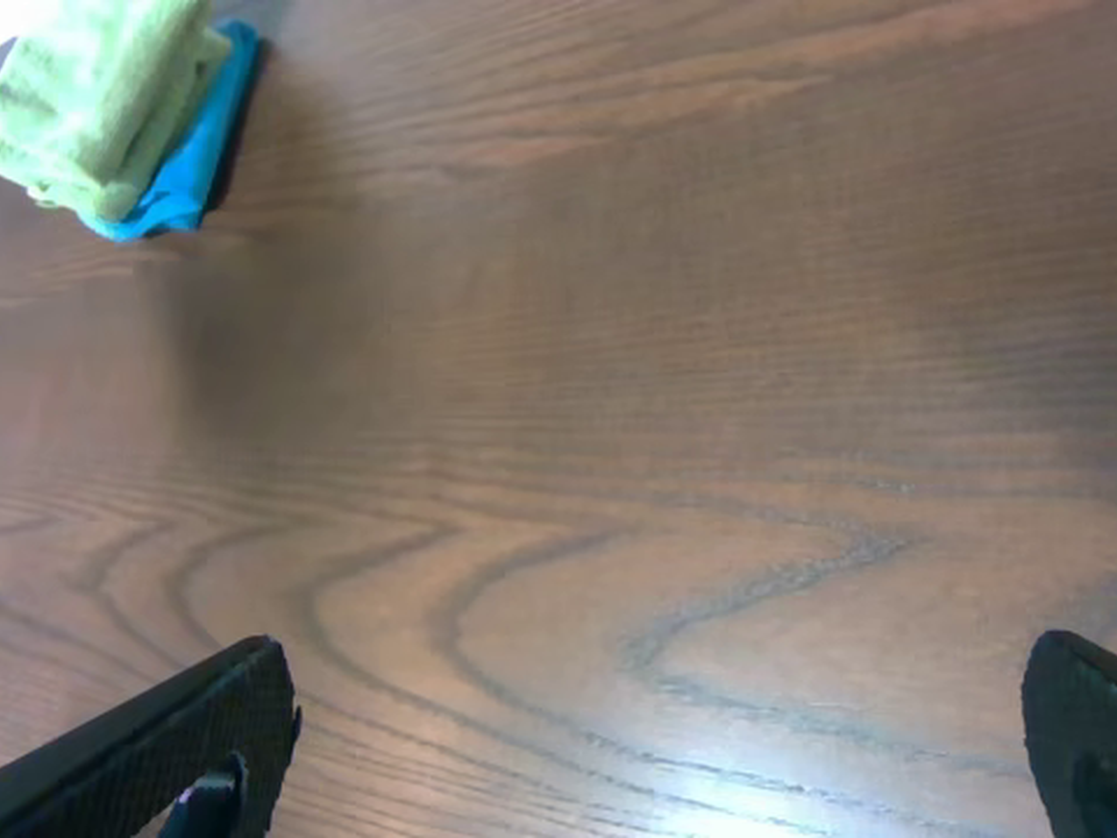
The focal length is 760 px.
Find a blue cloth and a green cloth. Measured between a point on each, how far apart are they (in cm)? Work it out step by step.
Blue cloth: pixel (171, 208), depth: about 50.2 cm
Green cloth: pixel (87, 103), depth: about 47.6 cm
Gap in the image plane: about 7.0 cm
Depth gap = 50.2 - 47.6 = 2.6 cm
Straight-line distance = sqrt(gap in the image plane^2 + depth gap^2) = sqrt(7.0^2 + 2.6^2) = 7.5 cm
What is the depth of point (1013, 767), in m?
0.211
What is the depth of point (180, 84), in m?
0.509
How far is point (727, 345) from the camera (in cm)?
29.0
